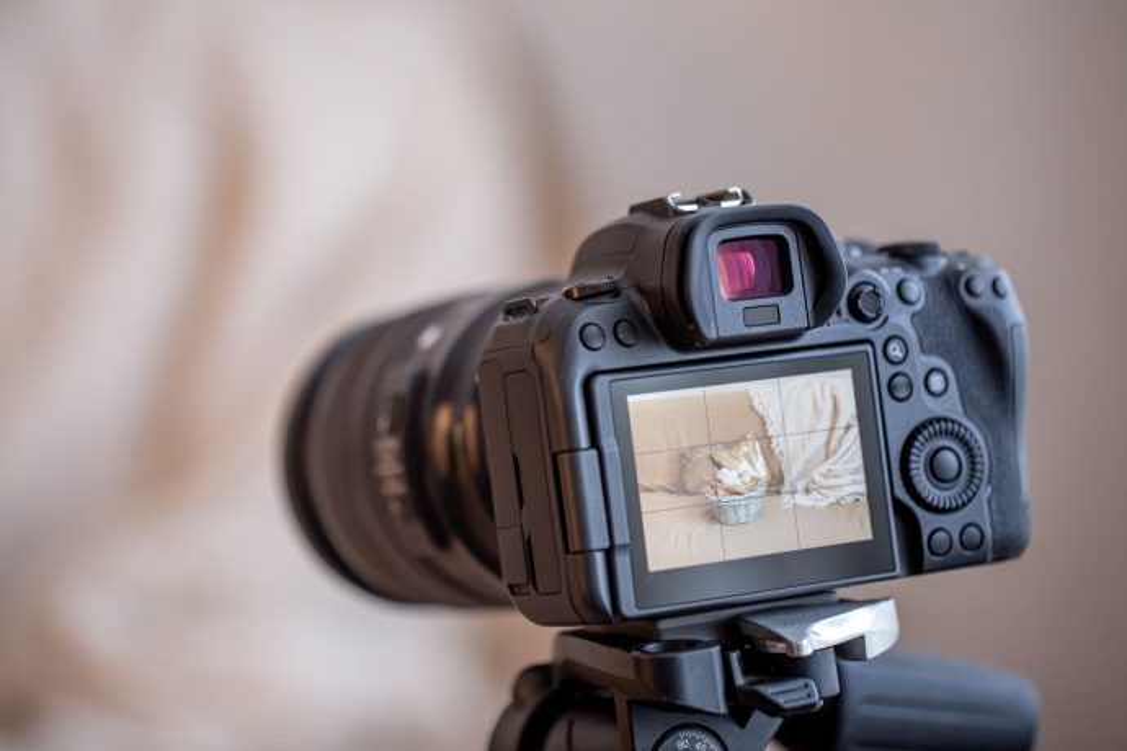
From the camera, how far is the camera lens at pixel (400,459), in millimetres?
~732 millimetres
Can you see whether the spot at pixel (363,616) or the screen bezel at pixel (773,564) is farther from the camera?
the spot at pixel (363,616)
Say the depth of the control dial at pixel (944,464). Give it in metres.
~0.587 metres
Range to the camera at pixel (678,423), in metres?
~0.553 metres
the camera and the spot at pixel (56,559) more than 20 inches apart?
yes
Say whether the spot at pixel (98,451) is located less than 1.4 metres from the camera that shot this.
yes
